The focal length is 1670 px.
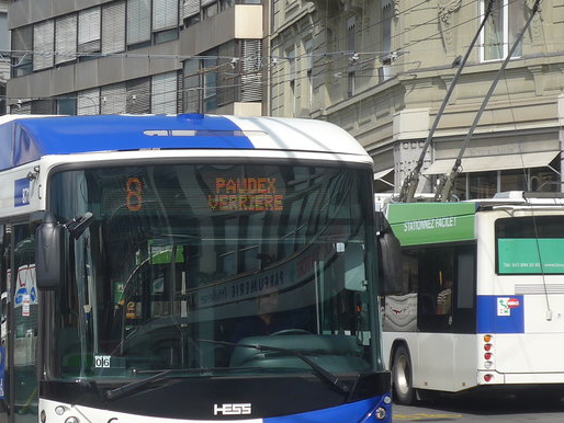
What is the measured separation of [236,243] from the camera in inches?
424

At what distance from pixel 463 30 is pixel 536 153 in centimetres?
321

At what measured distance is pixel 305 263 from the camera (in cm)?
1094

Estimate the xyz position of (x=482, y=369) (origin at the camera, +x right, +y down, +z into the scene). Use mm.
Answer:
(2759, 2195, 23374)

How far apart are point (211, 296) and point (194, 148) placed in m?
1.03

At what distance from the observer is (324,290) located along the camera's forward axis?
1096 cm

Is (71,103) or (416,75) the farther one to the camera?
(71,103)

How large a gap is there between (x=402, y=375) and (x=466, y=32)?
472 inches

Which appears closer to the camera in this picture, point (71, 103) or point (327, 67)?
point (327, 67)

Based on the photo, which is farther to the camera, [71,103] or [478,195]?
[71,103]

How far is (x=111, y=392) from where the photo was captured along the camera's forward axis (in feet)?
34.0

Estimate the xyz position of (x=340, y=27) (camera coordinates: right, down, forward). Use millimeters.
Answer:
(1454, -4586, 42014)

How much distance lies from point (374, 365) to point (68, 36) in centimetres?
4534

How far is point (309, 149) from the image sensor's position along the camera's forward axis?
37.0 feet

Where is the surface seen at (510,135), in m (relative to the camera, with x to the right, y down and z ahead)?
(4.74, -1.58, 35.29)

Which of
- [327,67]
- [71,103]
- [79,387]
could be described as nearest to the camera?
[79,387]

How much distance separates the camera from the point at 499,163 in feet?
116

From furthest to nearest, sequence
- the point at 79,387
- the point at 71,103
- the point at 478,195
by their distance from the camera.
the point at 71,103 > the point at 478,195 > the point at 79,387

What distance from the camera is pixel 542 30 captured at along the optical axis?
3484 cm

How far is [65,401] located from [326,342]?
5.83 feet

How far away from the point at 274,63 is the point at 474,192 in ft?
38.6

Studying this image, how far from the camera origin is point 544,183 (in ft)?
114

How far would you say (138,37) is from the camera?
5202 cm
